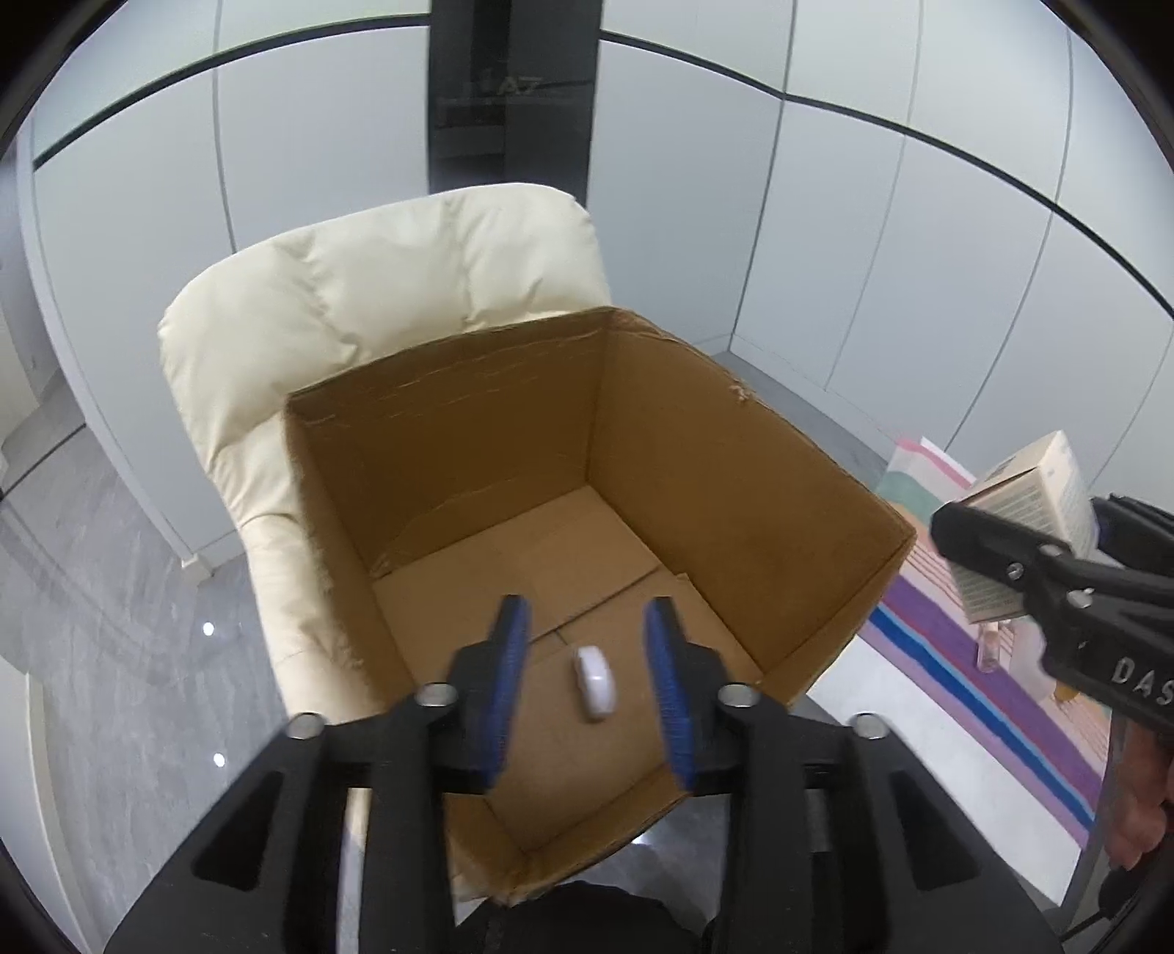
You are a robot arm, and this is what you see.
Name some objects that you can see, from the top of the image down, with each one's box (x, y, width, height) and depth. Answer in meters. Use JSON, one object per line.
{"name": "cream cushioned chair", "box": [158, 184, 452, 538], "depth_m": 0.328}
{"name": "brown cardboard box", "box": [286, 308, 627, 589], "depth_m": 0.486}
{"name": "small white bottle", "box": [574, 645, 42, 76], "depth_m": 0.332}

